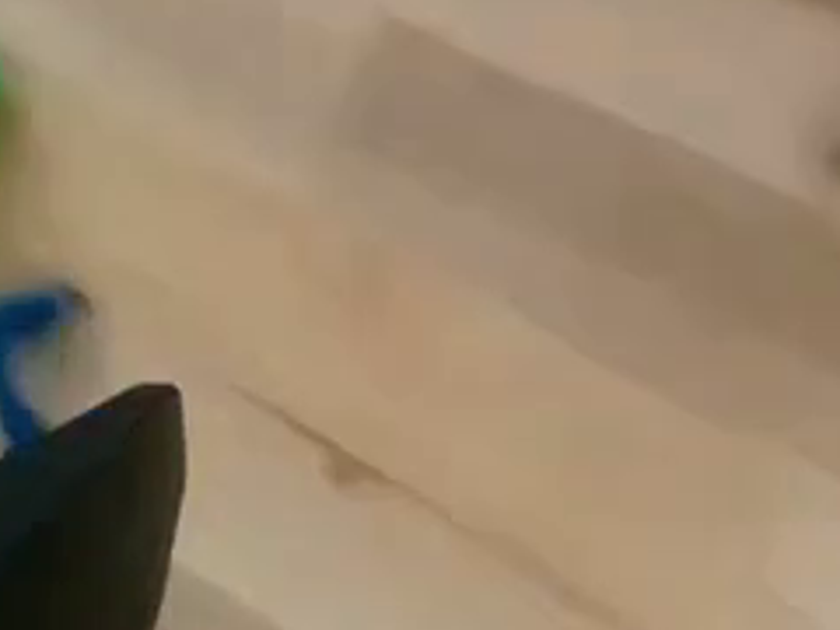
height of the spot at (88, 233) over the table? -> Measured up from the table, the spot at (88, 233) is at 0.0 centimetres.
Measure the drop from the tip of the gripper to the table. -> The fingertips are 11.3 centimetres off the table.
